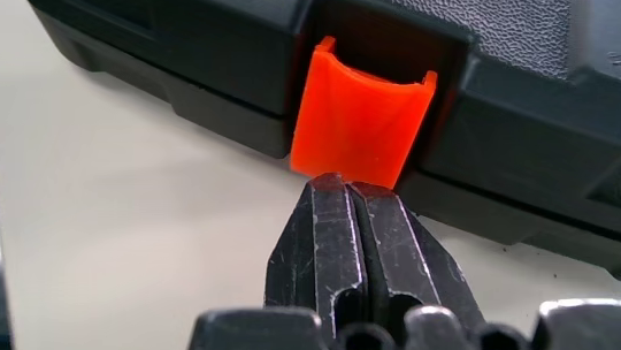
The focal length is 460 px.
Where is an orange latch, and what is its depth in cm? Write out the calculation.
Position in the image: (358, 126)
Edges: (302, 100), (414, 138)
Size in the image = √((414 - 302)² + (138 - 100)²) = 118 px
Physical size ≈ 2.8 cm
Depth = focal length · physical size / size in the image = 460 · 2.8 / 118 = 10.9 cm
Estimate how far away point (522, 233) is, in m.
0.13
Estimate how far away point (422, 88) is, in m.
0.10
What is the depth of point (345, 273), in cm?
6.5
